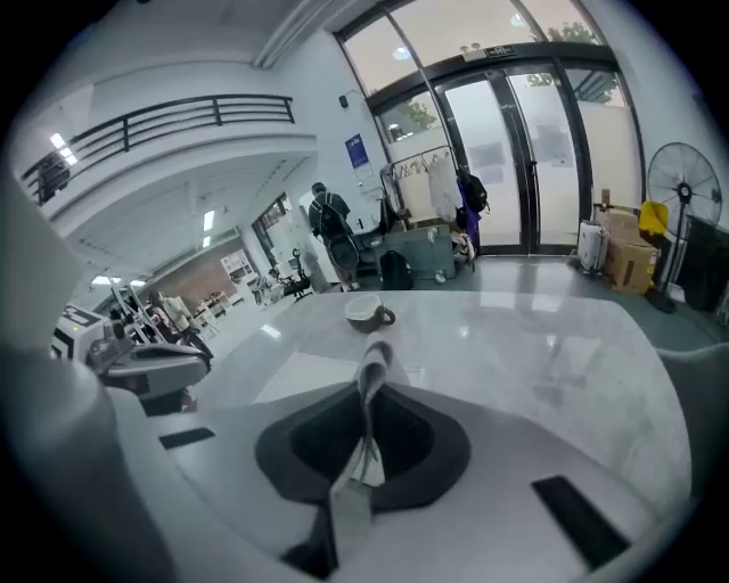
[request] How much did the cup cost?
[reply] Can't tell from the photo.
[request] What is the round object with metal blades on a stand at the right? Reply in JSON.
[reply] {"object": "fan"}
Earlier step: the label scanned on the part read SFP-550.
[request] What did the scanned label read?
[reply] The scanned label read SFP-550.
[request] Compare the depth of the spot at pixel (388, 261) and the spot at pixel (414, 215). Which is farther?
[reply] the spot at pixel (414, 215)
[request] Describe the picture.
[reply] A gripper is held over a pale table with a cup on it, in a large bright room with glass doors, a standing fan, boxes and an upper balcony with a railing.
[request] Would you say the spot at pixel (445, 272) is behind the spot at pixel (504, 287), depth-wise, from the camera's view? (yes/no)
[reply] yes
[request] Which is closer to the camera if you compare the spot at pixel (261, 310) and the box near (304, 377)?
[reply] the box near (304, 377)
